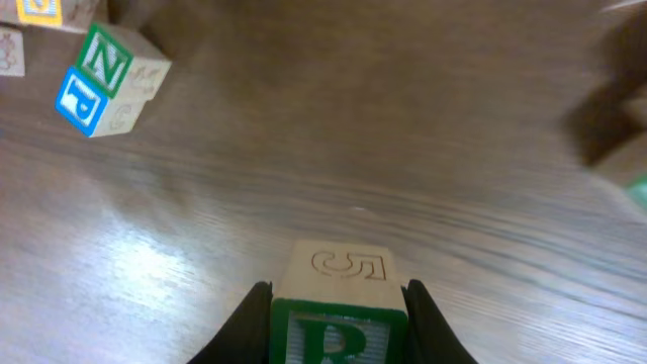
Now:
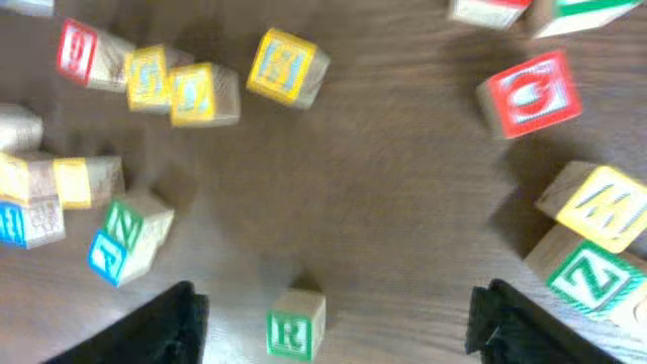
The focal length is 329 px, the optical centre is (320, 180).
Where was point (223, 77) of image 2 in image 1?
out of view
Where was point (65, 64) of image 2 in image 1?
out of view
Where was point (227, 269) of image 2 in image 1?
[228, 142]
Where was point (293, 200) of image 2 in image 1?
[325, 64]
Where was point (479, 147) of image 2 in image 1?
[580, 20]
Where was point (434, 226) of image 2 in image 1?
[492, 118]
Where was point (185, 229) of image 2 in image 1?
[182, 86]
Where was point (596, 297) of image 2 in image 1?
out of view
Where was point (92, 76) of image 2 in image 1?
out of view
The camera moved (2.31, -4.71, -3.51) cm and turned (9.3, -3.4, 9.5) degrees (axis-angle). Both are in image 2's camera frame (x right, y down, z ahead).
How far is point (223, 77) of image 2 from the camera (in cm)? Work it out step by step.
Same point in image 1: out of view, so can't triangulate
Depth ~ 20.5 cm
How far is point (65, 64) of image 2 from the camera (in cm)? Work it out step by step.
Same point in image 1: out of view, so can't triangulate
Depth ~ 22.1 cm
